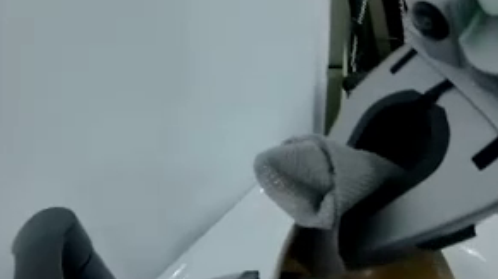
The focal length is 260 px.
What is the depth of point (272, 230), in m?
0.344
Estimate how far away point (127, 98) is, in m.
0.238
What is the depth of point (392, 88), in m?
0.113
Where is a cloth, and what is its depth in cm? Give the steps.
Pixel: (310, 177)
Edges: (289, 216), (346, 145)
Span in the image = sqrt((346 - 289)**2 + (216 - 145)**2) = 91 px
True span ~ 3.3 cm
Depth = focal length * true span / span in the image = 260 * 3.3 / 91 = 9.4 cm
